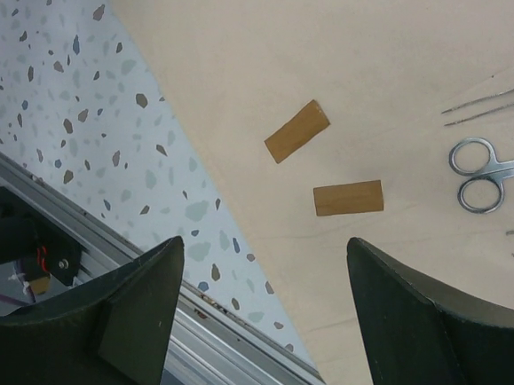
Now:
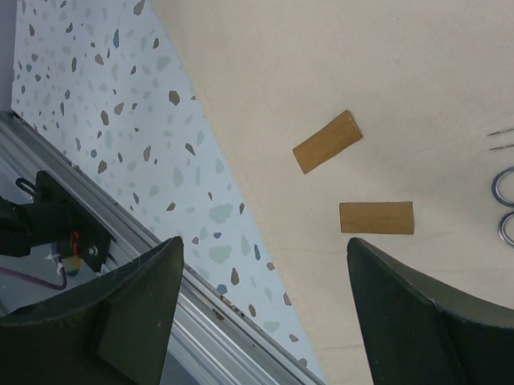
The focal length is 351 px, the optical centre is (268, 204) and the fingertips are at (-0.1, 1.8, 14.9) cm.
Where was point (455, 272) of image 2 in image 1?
[424, 241]
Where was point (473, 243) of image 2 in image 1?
[437, 212]
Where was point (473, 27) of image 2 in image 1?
[421, 19]
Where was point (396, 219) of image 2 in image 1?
[367, 198]
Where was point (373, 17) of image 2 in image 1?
[331, 13]
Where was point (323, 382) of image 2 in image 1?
[311, 367]
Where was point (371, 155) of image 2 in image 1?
[339, 140]
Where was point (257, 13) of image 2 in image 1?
[221, 13]
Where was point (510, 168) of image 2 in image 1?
[463, 141]
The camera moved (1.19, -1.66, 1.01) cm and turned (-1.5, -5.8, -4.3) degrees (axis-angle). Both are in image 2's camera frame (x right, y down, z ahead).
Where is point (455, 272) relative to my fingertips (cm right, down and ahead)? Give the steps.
In image 1: (424, 241)
Lens distortion: small
With the camera's turn undone = (424, 241) rotated by (1.5, 5.8, 4.3) degrees = (465, 247)
Shift in y = 247 - 272 = -25 px
Pixels from centre = 247 - 204 = 43 px
Depth = (focal length · move down - pixels from centre · move ahead) / shift = (351 · (-1.66) - 43 · 1.01) / (-25) = (-582.66 - 43.43) / (-25) = -626.09 / (-25) = 25.0 cm
Right of the camera ≈ 13.5 cm
Down from the camera ≈ 5.0 cm
Offset = (right, down, depth) - fingertips = (13.5, 5.0, 25.0) - (-0.1, 1.8, 14.9) = (13.6, 3.2, 10.1) cm
Between the fingers? no
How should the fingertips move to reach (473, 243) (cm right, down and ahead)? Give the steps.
In image 1: (437, 212)
Lens distortion: small
With the camera's turn undone = (437, 212) rotated by (1.5, 5.8, 4.3) degrees = (482, 218)
Shift in y = 218 - 243 = -25 px
Pixels from centre = 218 - 204 = 14 px
Depth = (focal length · move down - pixels from centre · move ahead) / shift = (351 · (-1.66) - 14 · 1.01) / (-25) = (-582.66 - 14.14) / (-25) = -596.8 / (-25) = 23.9 cm
Right of the camera ≈ 14.2 cm
Down from the camera ≈ 2.7 cm
Offset = (right, down, depth) - fingertips = (14.2, 2.7, 23.9) - (-0.1, 1.8, 14.9) = (14.3, 0.9, 9.0) cm
Between the fingers? no
